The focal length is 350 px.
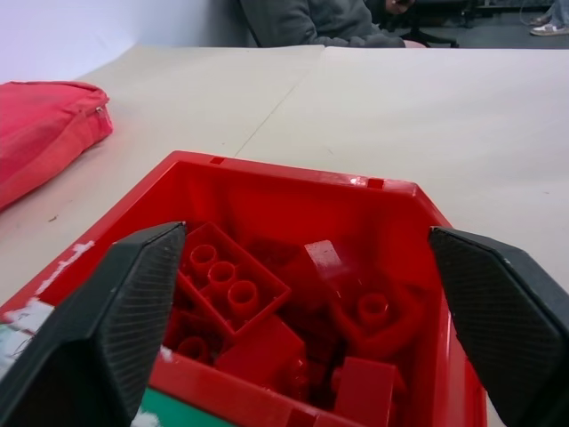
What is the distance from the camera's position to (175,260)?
92 millimetres

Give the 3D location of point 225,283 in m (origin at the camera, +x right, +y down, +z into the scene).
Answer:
(-0.027, 0.032, 0.164)

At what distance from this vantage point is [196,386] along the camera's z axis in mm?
112

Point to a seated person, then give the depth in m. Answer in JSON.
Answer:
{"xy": [320, 19], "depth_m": 0.869}

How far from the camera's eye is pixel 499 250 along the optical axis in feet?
0.243

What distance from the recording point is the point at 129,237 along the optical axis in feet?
0.277

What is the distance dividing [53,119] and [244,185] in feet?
0.860

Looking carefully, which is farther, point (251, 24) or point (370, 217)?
point (251, 24)

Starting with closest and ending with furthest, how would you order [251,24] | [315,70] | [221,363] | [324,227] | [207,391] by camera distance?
1. [207,391]
2. [221,363]
3. [324,227]
4. [315,70]
5. [251,24]

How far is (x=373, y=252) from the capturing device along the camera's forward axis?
0.179 meters

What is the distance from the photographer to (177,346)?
166 mm

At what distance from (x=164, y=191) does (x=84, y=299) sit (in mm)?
150

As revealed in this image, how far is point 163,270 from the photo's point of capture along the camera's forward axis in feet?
0.272

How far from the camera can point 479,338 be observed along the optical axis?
76 mm

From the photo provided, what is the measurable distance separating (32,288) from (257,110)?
0.353 meters

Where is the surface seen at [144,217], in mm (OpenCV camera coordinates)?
(-76, 2, 191)

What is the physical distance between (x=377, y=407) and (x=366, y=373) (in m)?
0.014

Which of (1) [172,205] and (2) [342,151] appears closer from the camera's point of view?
(1) [172,205]
